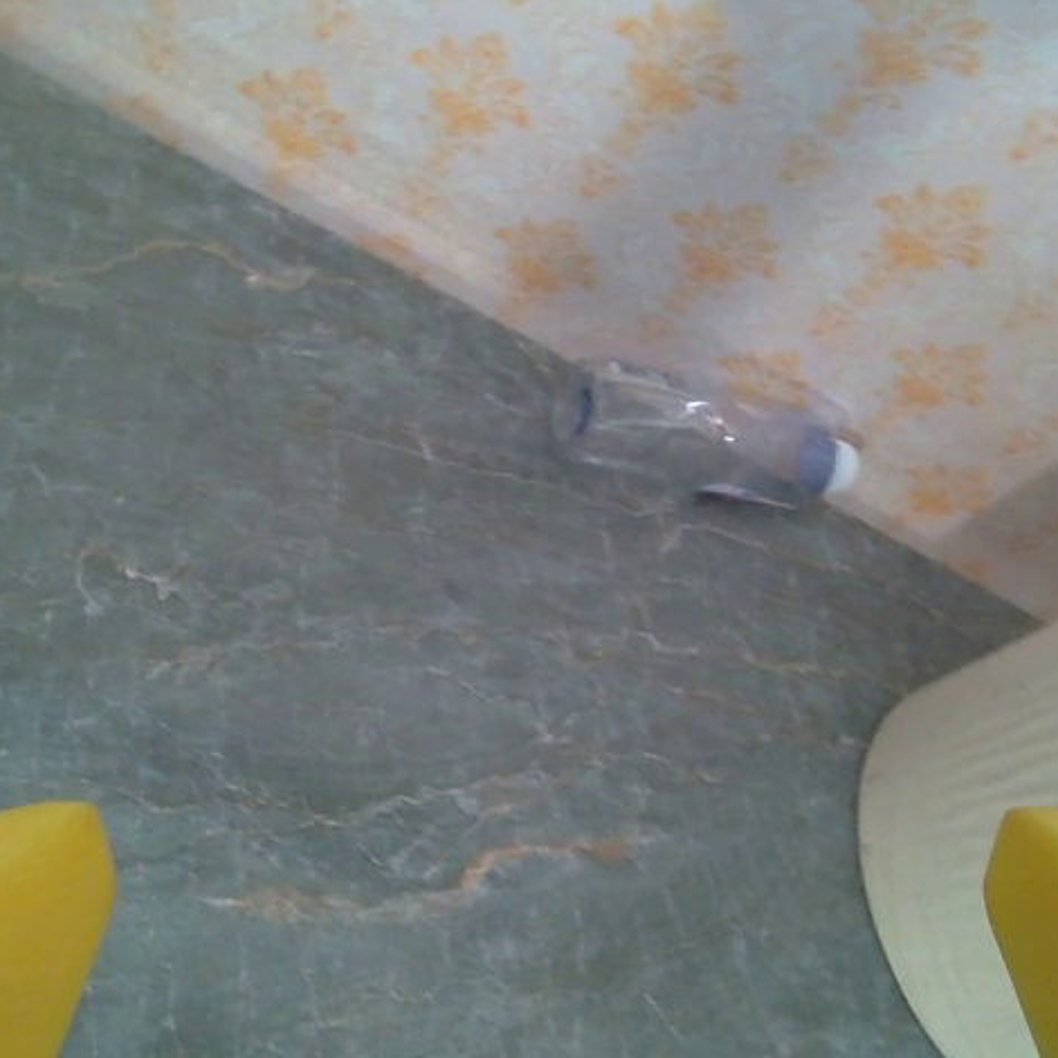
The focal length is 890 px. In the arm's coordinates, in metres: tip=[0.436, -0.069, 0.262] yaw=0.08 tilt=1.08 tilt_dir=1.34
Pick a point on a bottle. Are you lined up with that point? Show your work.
Bottle: at (706, 441)
Spot straight below the gripper: (179, 985)
Error right in the image ≈ 0.208 m
Error up in the image ≈ 0.258 m
Image right, in the arm's axes = (cos(yaw), sin(yaw)) = (cos(0.08), sin(0.08)) = (0.997, 0.080)
Image up, in the arm's axes = (-sin(yaw), cos(yaw)) = (-0.080, 0.997)
Move = error right × image right + error up × image up = 0.208 × (0.997, 0.080) + 0.258 × (-0.080, 0.997) = (0.187, 0.274) m
New position = tip + move = (0.436, -0.069) + (0.187, 0.274) = (0.623, 0.205) m
Length of the move = √(0.187² + 0.274²) = 0.332 m
Lined up (within 0.02 m)? 0.332 ≥ 0.02, so no
